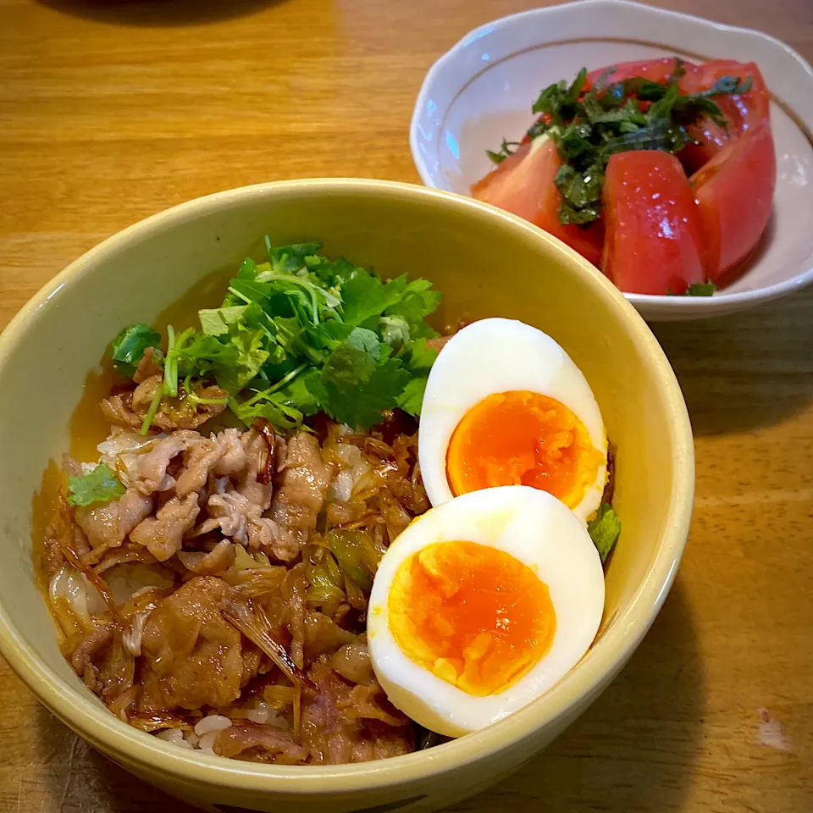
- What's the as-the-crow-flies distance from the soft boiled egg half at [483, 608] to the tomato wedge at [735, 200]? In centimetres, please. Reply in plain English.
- The distance from the soft boiled egg half at [483, 608] to the tomato wedge at [735, 200] is 15.0 centimetres.
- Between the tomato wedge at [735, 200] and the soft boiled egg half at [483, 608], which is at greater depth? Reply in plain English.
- Comparing the soft boiled egg half at [483, 608] and the tomato wedge at [735, 200], the more distant object is the tomato wedge.
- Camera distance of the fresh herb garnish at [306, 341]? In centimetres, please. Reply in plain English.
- The fresh herb garnish at [306, 341] has a depth from the camera of 26.5 centimetres.
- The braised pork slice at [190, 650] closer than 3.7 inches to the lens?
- no
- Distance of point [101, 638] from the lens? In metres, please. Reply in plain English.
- Along the camera's viewing axis, point [101, 638] is 0.234 metres out.
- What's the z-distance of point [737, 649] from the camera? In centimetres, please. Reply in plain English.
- The z-distance from the camera to point [737, 649] is 25.7 centimetres.
